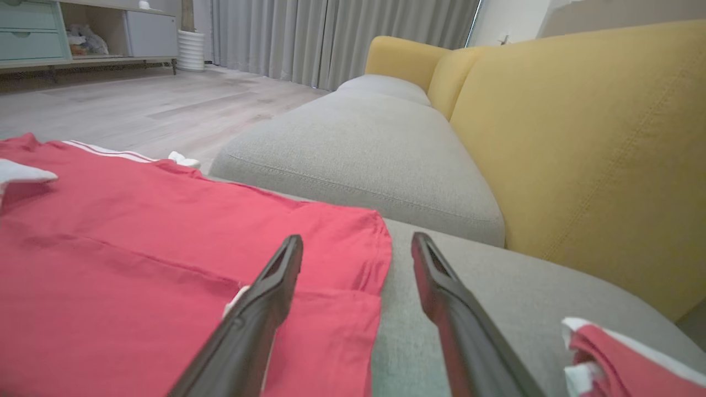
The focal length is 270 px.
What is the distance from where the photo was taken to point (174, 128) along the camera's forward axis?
1.396 m

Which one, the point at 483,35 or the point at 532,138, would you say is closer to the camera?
the point at 532,138

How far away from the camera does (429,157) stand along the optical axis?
586mm

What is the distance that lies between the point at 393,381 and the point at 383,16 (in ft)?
11.622

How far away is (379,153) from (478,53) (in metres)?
1.094

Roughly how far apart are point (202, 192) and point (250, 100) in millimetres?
2246

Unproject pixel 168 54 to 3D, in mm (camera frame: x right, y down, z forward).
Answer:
(-1623, -1458, 2312)

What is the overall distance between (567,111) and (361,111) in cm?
52.0

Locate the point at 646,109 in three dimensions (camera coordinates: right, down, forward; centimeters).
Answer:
(37.0, -14.1, 32.5)

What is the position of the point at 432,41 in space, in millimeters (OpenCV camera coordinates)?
(838, -1931, 2884)

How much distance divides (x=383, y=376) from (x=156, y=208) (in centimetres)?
21.9

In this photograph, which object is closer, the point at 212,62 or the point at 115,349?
the point at 115,349

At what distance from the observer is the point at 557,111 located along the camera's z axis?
47.1 cm

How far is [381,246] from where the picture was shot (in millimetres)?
226

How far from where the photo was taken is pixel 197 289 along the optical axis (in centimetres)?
15.9

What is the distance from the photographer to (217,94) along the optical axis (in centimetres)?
215.2

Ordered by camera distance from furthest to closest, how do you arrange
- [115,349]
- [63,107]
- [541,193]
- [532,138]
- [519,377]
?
[63,107] → [532,138] → [541,193] → [115,349] → [519,377]

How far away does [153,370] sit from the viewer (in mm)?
118

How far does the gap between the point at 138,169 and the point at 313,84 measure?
3.426 meters

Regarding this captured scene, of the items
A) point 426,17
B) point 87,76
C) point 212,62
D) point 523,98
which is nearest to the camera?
point 523,98

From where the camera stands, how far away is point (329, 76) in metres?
3.226

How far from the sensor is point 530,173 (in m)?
0.498

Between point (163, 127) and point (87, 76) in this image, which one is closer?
point (163, 127)
